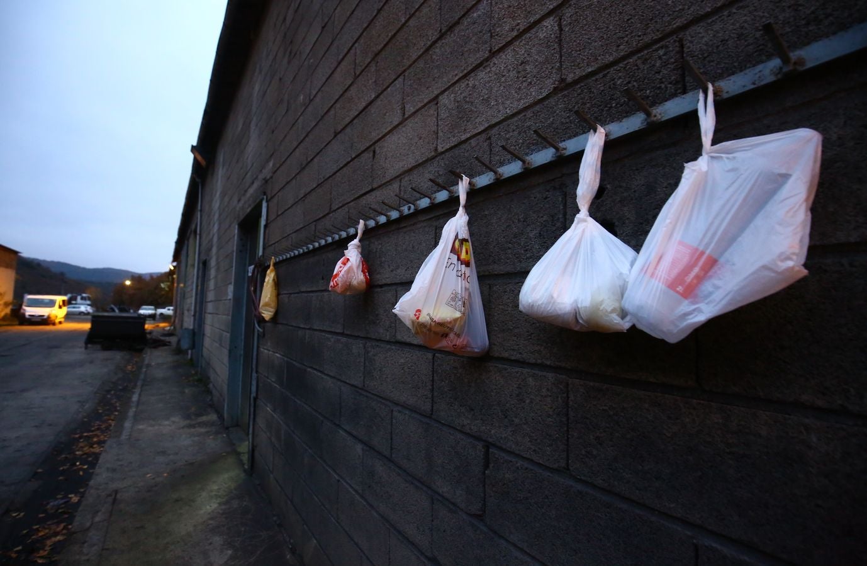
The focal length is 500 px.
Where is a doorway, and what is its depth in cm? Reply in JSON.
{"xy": [243, 323], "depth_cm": 442.0}
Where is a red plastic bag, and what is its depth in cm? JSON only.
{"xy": [351, 269], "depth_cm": 183.5}
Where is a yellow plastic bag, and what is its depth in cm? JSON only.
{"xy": [268, 294], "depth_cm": 301.8}
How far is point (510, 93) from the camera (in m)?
1.418
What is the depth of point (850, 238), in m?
0.923
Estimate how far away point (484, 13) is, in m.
1.500
